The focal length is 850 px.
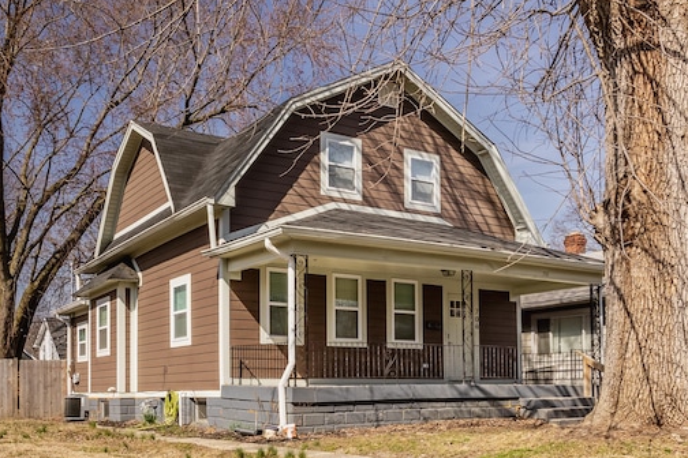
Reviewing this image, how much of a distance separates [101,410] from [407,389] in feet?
28.7

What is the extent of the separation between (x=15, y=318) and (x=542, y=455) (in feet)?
63.5

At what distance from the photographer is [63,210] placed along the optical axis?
24.7 metres

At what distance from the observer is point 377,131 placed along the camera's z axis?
17.7 meters

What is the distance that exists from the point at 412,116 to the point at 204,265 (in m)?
5.63

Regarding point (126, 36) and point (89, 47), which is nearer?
point (126, 36)

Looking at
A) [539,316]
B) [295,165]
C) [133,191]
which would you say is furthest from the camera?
[539,316]

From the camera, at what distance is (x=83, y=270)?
2099cm

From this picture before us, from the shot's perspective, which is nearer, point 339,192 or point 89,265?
point 339,192

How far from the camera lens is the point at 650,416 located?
28.9ft

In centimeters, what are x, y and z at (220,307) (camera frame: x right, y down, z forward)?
(-218, 138, 1486)

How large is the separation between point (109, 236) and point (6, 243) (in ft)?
14.1

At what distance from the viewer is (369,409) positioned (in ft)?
45.2

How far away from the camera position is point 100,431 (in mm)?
14692

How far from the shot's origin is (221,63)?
7034mm

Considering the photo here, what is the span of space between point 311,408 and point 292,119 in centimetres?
596

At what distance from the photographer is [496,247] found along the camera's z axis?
15878 mm

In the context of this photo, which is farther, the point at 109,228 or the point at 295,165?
the point at 109,228

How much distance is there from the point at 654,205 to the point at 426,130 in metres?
9.59

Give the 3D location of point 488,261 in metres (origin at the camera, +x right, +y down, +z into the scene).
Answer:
(2.68, 0.60, 15.89)

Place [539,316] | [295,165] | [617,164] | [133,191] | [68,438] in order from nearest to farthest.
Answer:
[617,164], [68,438], [295,165], [133,191], [539,316]

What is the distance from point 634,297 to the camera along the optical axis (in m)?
9.08

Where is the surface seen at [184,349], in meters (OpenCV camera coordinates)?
(-3.07, 2.33, 16.22)
